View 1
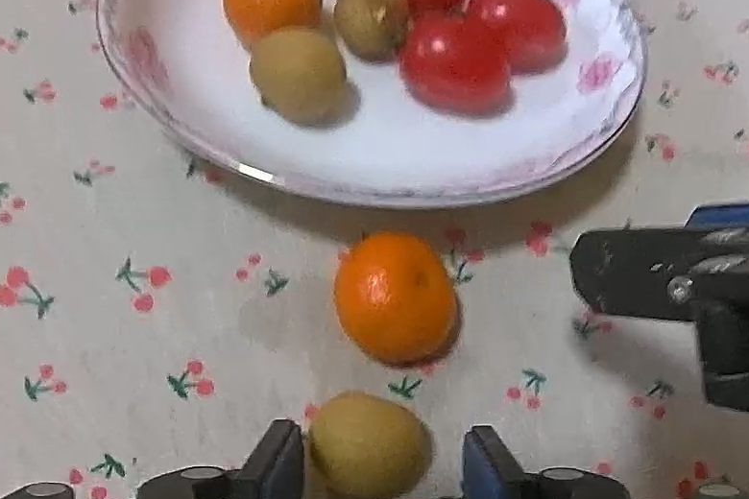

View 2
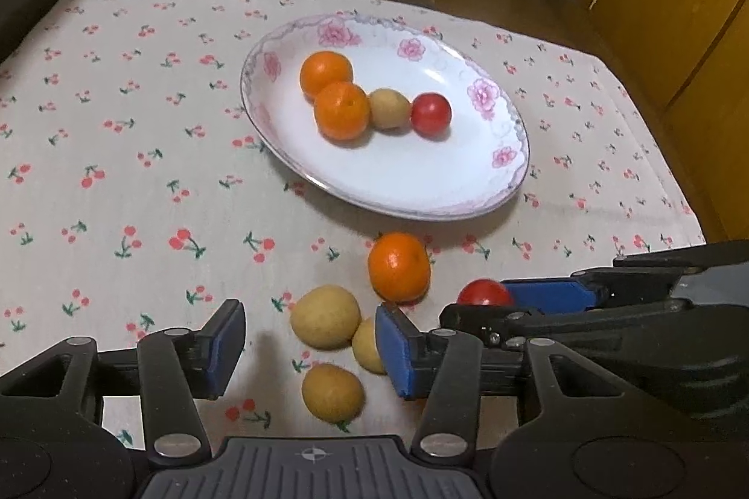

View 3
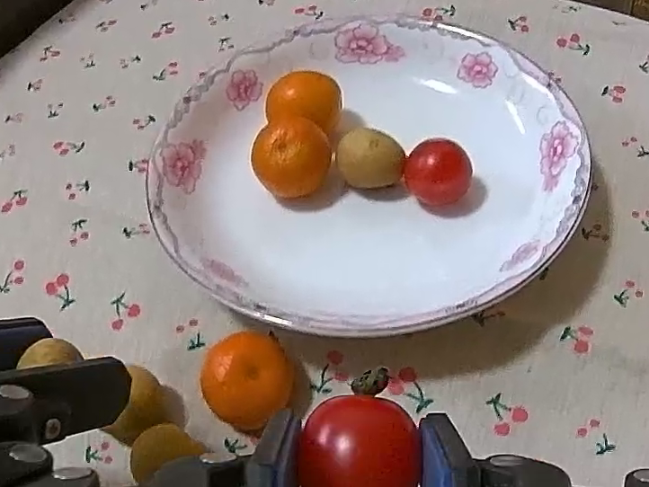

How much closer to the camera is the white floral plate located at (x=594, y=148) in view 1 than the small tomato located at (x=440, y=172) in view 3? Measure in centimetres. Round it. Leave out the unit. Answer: 7
